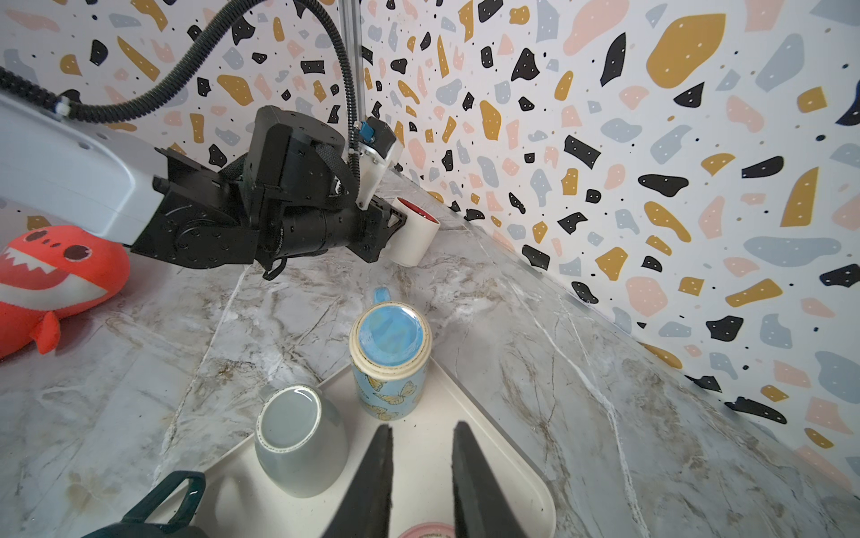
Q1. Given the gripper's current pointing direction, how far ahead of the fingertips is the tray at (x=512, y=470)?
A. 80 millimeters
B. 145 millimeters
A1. B.

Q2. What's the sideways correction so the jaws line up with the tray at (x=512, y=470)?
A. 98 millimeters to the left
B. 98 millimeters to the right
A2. B.

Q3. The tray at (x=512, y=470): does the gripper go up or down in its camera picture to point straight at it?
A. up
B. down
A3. B.

